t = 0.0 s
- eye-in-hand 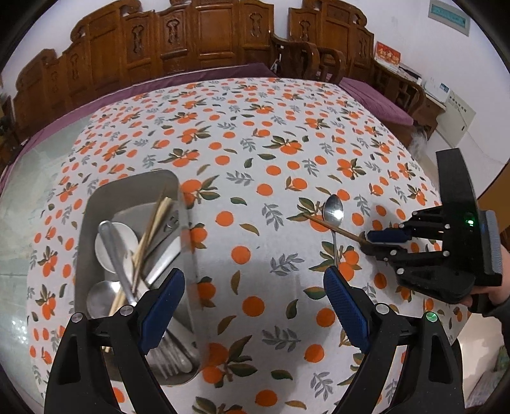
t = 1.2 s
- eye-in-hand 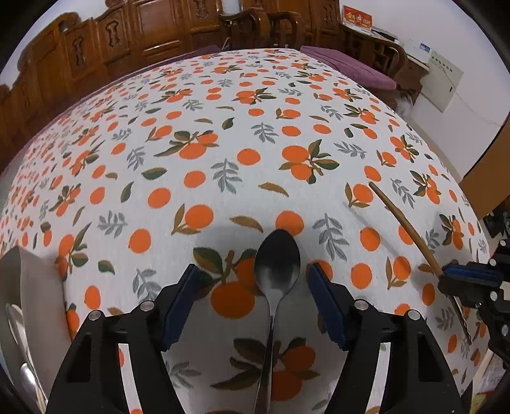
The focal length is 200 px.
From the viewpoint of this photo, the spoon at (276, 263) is 12.0cm away.
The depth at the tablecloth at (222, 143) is 18.2cm.
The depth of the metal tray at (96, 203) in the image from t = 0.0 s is 17.8cm.
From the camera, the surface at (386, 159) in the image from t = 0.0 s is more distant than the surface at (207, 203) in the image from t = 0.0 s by 8.9cm.
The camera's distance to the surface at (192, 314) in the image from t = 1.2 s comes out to 11.0cm.
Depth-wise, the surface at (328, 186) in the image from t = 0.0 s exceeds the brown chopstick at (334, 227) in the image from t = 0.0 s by 4.1cm.
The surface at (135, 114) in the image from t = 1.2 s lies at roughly 22.3cm from the camera.
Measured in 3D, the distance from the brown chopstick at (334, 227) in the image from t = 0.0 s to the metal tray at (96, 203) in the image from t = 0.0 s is 29.6cm.
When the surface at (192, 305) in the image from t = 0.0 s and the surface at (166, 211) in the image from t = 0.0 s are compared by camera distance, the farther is the surface at (166, 211) in the image from t = 0.0 s.
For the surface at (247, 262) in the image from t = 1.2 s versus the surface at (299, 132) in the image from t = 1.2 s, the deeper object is the surface at (299, 132) in the image from t = 1.2 s.
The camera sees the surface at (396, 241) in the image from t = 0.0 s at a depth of 18.3cm.
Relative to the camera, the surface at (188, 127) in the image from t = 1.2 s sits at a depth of 19.7cm.
